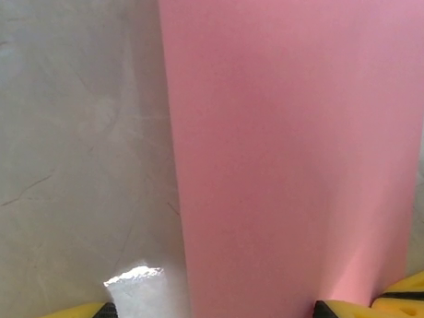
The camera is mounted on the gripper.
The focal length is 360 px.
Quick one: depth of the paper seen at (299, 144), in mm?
96mm
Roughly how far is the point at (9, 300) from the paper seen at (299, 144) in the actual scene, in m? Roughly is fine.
0.08m
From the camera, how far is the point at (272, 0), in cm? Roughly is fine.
8cm
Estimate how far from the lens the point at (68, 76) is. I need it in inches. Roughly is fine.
3in
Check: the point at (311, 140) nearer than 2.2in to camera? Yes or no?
no
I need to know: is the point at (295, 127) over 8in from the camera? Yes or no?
no
